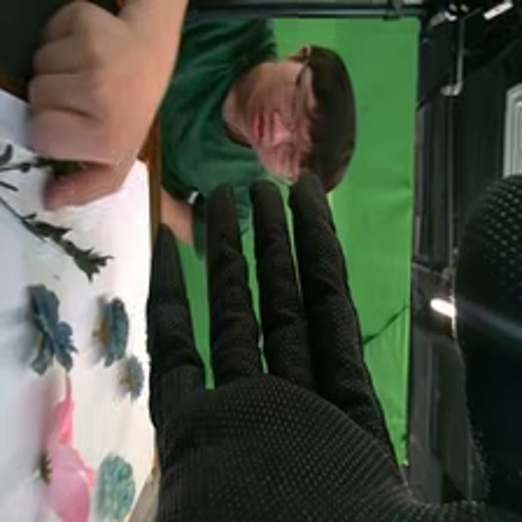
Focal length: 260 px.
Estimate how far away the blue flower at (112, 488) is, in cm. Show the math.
Real size ~ 3.9 cm
Opposite edges: (99, 488), (133, 488)
Size in pixels = 133 - 99 = 34 px
Depth = focal length * real size / size in pixels = 260 * 3.9 / 34 = 29.8 cm
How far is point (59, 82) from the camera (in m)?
0.212
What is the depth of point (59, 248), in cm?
25.1
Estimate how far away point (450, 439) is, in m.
2.755
